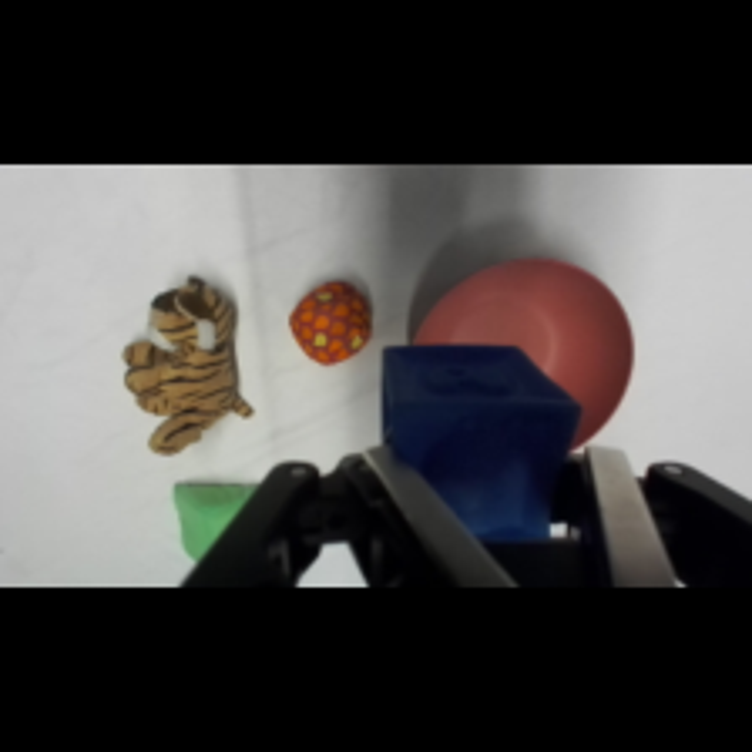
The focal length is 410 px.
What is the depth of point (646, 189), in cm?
33.2
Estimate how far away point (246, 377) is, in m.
0.39
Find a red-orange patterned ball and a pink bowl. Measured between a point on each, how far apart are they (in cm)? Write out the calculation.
Red-orange patterned ball: at (334, 323), depth ≈ 31.7 cm
Pink bowl: at (569, 323), depth ≈ 35.3 cm
Gap across the image ≈ 20.0 cm
Depth gap = 35.3 − 31.7 = 3.6 cm
Straight-line distance = √(gap across the image² + depth gap²) = √(20.0² + 3.6²) = 20.3 cm
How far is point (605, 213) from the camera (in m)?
0.34
